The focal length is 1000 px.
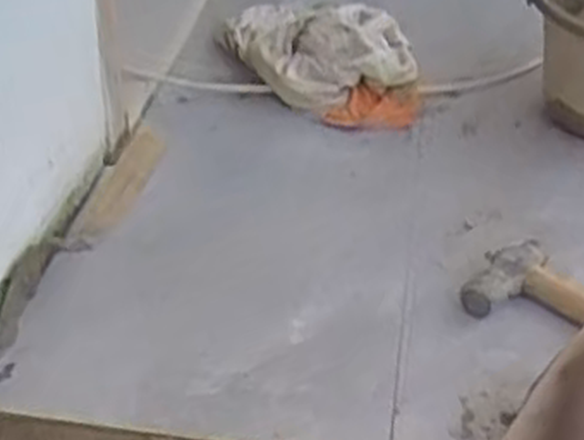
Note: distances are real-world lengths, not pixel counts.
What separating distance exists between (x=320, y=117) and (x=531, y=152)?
26.4 cm

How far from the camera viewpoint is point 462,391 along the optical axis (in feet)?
2.857

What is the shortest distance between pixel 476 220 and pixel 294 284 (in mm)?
214

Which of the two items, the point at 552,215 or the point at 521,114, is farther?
the point at 521,114

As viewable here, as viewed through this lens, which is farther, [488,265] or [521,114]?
[521,114]

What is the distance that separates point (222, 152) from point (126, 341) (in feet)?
0.868

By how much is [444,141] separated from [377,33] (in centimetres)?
20.6

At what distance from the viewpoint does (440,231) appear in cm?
105.8

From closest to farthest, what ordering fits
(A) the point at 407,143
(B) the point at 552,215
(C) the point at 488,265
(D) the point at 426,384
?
(D) the point at 426,384 → (C) the point at 488,265 → (B) the point at 552,215 → (A) the point at 407,143

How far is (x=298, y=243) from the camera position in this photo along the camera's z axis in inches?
41.94

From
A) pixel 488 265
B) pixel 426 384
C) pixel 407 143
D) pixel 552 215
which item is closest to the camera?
pixel 426 384

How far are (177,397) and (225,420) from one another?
0.158 feet

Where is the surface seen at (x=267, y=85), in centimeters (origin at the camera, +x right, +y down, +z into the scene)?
(-3.3, -17.7, 131.4)

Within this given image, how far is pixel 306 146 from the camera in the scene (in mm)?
1186

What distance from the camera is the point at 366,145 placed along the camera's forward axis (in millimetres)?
1212

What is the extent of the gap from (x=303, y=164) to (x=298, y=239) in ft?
0.412

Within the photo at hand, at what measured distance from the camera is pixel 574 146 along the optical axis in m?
1.215

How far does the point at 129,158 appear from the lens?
965 mm

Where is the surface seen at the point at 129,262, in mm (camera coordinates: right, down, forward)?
(-156, 40, 961)

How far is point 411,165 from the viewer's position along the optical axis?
1.198 meters

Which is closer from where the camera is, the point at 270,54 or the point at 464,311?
the point at 464,311

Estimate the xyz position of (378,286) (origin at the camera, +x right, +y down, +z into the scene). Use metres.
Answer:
(0.086, 0.066, 0.991)

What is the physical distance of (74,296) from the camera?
37.08 inches
